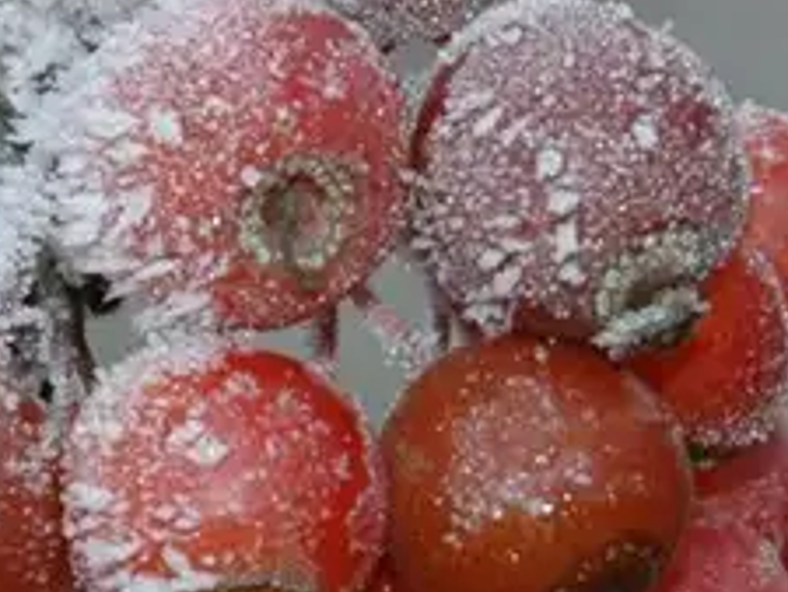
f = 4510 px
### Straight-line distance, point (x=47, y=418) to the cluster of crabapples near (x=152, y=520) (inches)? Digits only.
0.3

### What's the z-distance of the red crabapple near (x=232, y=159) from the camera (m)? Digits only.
0.156

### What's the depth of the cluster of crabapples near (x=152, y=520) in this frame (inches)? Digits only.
6.1

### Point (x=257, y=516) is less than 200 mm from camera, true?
yes

